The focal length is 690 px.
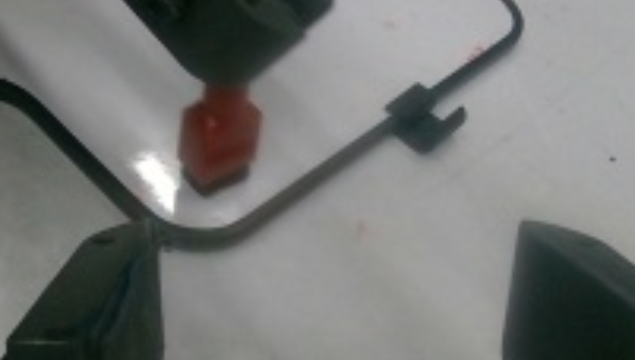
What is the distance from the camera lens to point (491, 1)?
0.252 meters

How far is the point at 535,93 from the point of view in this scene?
0.232 m

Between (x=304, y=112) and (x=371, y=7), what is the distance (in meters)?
0.056

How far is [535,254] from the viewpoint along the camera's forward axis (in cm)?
9.7

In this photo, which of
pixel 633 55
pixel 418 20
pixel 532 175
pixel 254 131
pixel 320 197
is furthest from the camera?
pixel 633 55

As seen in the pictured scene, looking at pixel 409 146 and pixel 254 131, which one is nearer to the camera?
pixel 254 131

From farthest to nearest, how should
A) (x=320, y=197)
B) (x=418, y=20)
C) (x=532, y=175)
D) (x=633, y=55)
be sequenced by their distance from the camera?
(x=633, y=55), (x=418, y=20), (x=532, y=175), (x=320, y=197)

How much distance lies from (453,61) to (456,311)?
9.0cm

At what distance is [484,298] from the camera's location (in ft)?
0.577

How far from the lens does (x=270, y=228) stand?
17.4cm

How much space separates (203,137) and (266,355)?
5.1 centimetres

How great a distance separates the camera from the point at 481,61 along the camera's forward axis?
0.752 feet

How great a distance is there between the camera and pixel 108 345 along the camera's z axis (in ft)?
0.232

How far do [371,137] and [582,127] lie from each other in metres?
0.076

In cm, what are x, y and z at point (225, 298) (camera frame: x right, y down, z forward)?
(-2.2, 2.8, 15.9)

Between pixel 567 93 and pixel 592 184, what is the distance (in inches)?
1.52

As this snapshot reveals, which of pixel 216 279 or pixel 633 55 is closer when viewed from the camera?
pixel 216 279

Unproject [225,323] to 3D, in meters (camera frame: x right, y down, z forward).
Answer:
(-0.021, 0.033, 0.155)

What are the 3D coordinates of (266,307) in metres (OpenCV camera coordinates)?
(-0.012, 0.030, 0.160)

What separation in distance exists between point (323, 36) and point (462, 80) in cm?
4.6

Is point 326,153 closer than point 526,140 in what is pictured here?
Yes

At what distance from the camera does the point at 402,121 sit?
20.4 cm

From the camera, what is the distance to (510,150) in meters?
0.212
